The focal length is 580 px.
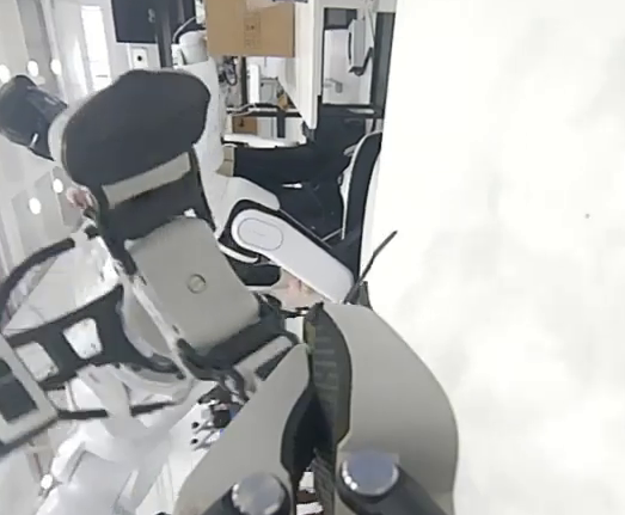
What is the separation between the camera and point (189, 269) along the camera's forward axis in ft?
0.789

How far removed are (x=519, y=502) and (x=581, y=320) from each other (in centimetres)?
11.4

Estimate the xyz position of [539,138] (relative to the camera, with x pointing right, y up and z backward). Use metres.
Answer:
(0.119, 0.058, -0.289)

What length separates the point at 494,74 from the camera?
0.337 metres

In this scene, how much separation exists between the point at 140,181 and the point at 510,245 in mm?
203

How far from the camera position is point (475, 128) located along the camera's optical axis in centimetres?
36.1

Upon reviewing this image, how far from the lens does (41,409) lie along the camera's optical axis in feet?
0.738

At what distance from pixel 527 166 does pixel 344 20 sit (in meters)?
2.994

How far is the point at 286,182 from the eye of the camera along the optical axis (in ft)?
8.458

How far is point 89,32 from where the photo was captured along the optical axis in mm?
5636

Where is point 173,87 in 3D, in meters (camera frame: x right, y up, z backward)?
(-0.048, 0.058, -0.206)

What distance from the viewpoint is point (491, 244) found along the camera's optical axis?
0.334 metres

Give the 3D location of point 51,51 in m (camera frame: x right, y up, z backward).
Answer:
(-2.454, 1.887, -5.613)

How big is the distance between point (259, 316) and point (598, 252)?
0.152 meters

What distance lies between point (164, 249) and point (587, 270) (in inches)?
7.44

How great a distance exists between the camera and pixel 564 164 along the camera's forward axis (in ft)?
0.873

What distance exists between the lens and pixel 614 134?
233 millimetres
